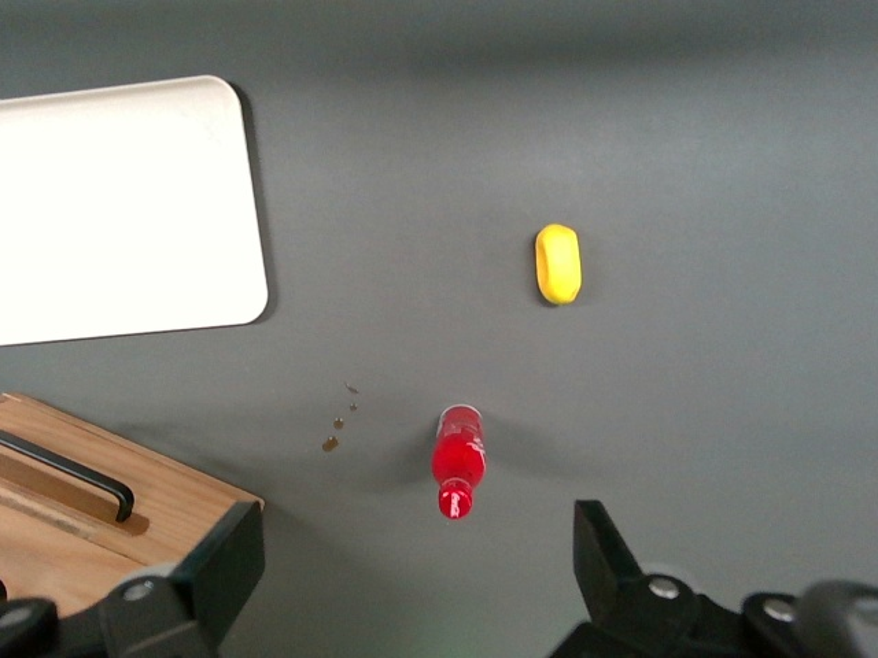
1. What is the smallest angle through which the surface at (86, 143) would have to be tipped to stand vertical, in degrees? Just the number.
90
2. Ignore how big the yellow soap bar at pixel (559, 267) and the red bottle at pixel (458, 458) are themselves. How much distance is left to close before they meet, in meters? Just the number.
0.143
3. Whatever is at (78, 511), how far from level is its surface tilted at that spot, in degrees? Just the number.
89
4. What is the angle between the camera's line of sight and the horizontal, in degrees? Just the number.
80
